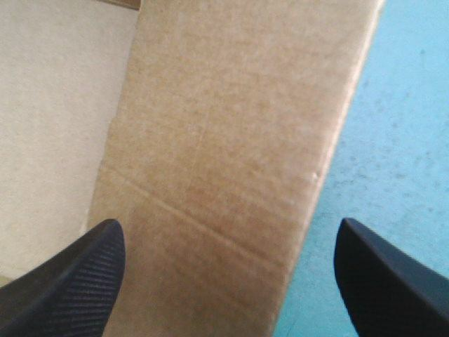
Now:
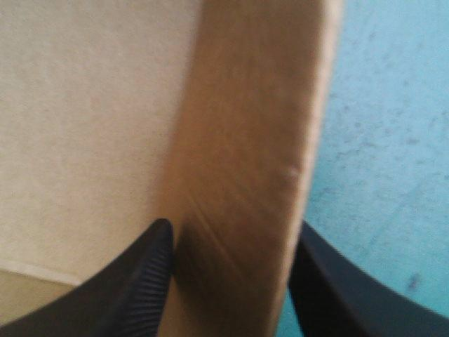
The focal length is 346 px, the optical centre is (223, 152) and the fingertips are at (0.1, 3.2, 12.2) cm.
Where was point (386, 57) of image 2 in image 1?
[378, 102]
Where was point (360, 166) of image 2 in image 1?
[354, 194]
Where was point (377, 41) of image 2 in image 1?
[370, 88]
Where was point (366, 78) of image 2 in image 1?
[360, 119]
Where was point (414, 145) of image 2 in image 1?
[402, 179]
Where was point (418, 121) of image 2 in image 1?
[405, 159]
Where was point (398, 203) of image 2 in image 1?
[388, 230]
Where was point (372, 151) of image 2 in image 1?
[365, 182]
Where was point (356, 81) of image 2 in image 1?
[351, 121]
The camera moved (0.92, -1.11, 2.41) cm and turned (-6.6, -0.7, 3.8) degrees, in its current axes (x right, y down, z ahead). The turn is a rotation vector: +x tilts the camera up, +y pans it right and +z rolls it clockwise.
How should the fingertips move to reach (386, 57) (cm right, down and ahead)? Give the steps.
In image 1: (378, 102)
Lens distortion: small
With the camera's turn undone = (378, 102) rotated by (6.6, 0.7, -3.8) degrees = (382, 49)
Shift in y = 49 - 57 = -8 px, too small to triangulate
Depth by eye ~ 17.2 cm
Right of the camera ~ 8.0 cm
Down from the camera ~ -4.6 cm
From the fingertips = (right, down, depth) - fingertips = (8.0, -4.6, 17.2) - (0.1, 3.2, 12.2) = (7.9, -7.8, 5.0) cm
Between the fingers? no
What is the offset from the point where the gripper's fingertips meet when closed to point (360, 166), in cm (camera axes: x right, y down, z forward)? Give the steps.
In image 1: (354, 194)
Lens distortion: small
With the camera's turn undone = (354, 194) rotated by (6.6, 0.7, -3.8) degrees = (359, 145)
Shift in y = 145 - 166 = -21 px
Pixels from centre = 145 - 152 = -7 px
Depth = (focal length * move down - pixels from centre * move ahead) / shift = (346 * (-1.11) - (-7) * 2.41) / (-21) = (-384.06 - (-16.87)) / (-21) = -367.19 / (-21) = 17.5 cm
Right of the camera = (x - centre x) * depth / focal length = (360 - 223) * 17.5 / 346 = 6.9 cm
Down from the camera = (y - centre y) * depth / focal length = (166 - 152) * 17.5 / 346 = 0.7 cm
From the fingertips = (right, down, depth) - fingertips = (6.9, 0.7, 17.5) - (0.1, 3.2, 12.2) = (6.8, -2.5, 5.3) cm
Between the fingers? no
